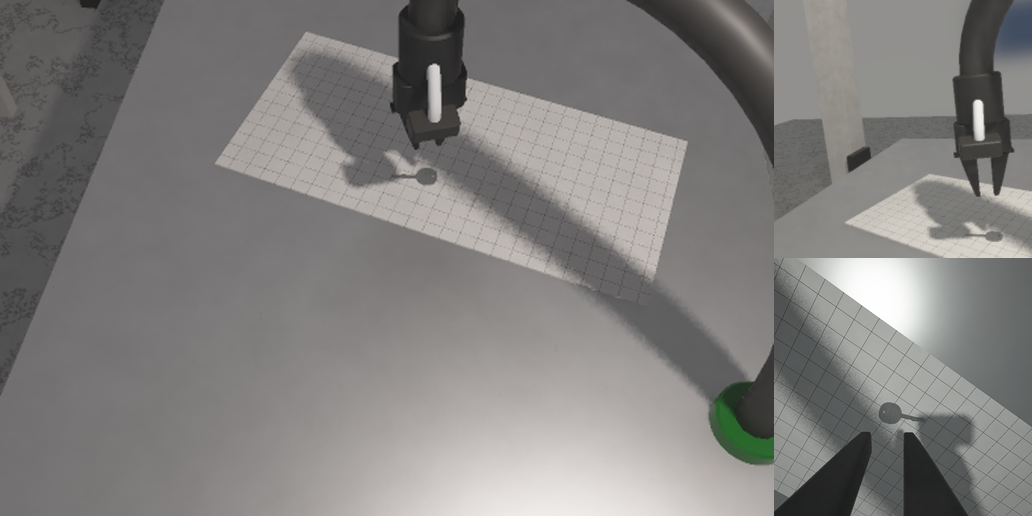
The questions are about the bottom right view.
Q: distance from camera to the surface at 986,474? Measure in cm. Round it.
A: 19 cm.
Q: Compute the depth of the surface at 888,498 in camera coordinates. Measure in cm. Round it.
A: 20 cm.
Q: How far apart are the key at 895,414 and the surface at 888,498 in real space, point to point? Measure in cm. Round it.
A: 13 cm.
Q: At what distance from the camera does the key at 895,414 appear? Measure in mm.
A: 171 mm.
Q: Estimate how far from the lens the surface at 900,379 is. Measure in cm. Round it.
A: 17 cm.
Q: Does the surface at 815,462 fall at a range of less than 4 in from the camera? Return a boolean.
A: False
